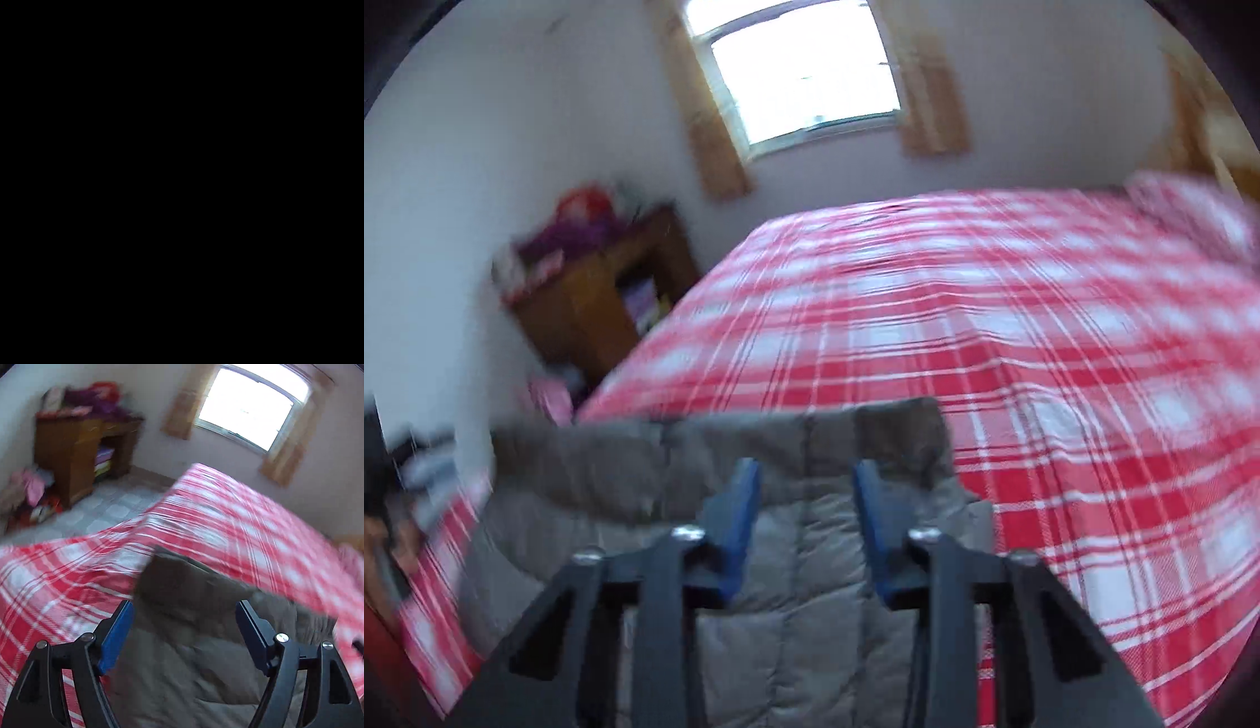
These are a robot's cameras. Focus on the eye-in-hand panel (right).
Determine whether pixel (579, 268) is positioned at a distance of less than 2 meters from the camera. Yes
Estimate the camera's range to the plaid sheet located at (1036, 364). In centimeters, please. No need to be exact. 31 centimeters
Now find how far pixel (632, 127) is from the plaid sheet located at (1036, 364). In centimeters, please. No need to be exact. 259 centimeters
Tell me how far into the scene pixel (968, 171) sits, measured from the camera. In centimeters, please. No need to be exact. 151 centimeters
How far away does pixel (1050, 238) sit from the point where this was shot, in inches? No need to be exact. 22 inches
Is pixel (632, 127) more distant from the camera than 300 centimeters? No
